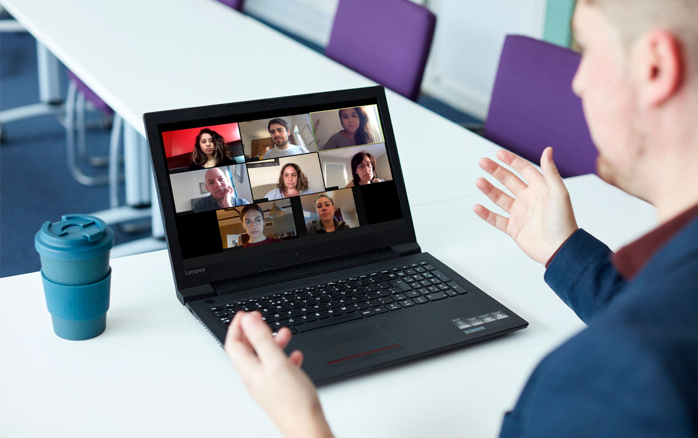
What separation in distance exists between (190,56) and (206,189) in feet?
4.10

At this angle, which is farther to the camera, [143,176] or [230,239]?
[143,176]

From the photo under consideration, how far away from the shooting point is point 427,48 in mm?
2260

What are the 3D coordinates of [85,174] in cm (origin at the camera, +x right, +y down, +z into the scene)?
(-119, -20, 328)

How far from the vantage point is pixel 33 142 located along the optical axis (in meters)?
3.55

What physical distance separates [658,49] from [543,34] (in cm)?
333

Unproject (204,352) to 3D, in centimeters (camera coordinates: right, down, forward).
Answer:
(-20, 19, 101)

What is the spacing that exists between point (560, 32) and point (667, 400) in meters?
3.40

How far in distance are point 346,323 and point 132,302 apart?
343 mm

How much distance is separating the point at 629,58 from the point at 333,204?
655 millimetres

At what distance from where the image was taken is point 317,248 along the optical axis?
3.90 ft

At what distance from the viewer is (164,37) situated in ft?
7.84

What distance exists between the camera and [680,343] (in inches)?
19.0

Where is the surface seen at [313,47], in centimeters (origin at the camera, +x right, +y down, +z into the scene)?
(-26, -128, 542)

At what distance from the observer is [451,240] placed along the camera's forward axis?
1.37 metres

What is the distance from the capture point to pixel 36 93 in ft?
13.7

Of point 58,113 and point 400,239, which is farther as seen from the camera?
point 58,113

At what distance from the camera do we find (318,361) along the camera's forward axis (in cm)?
97

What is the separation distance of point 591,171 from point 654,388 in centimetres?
150

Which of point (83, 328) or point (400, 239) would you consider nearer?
point (83, 328)

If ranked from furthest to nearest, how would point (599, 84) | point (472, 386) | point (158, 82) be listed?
point (158, 82), point (472, 386), point (599, 84)

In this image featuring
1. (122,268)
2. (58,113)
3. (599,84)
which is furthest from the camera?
(58,113)

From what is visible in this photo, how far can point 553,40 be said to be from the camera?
3654 millimetres
